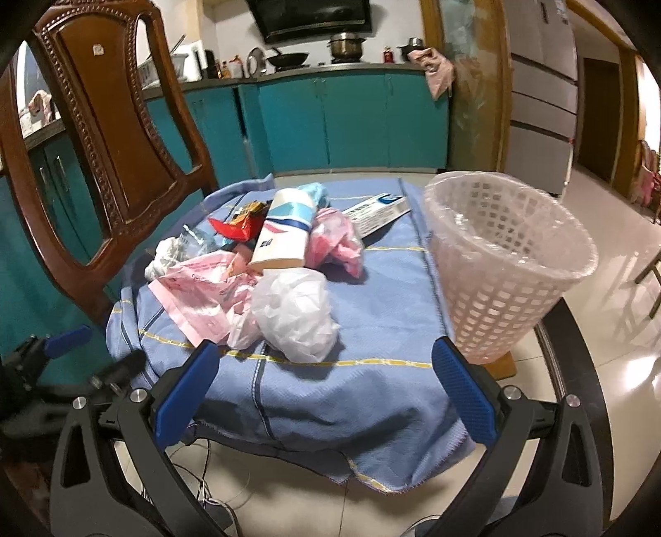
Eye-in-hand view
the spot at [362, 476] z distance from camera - 0.19 m
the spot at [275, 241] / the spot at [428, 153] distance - 1.68 m
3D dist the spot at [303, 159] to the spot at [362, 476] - 1.81 m
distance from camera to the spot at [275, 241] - 0.25 m
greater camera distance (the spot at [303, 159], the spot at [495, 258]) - the spot at [303, 159]
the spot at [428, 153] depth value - 1.54 m
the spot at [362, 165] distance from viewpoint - 1.68 m
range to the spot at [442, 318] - 0.22 m
